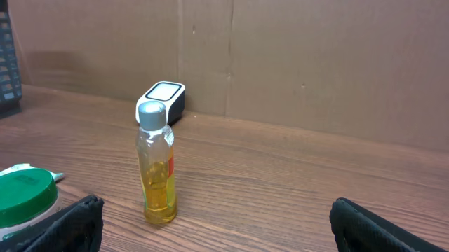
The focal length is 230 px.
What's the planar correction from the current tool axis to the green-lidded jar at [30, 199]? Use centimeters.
left 19.4 cm, down 9.2 cm
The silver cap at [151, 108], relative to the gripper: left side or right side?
left
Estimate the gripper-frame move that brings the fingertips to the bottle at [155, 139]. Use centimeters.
left 7.9 cm, down 5.4 cm, forward 16.0 cm
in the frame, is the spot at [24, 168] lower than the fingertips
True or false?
false
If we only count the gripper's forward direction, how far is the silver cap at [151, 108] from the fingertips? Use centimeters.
16.6 cm
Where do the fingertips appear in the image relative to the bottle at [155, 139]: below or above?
below
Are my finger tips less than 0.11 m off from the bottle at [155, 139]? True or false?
false
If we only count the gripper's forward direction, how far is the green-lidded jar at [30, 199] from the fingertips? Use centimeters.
10.3 cm
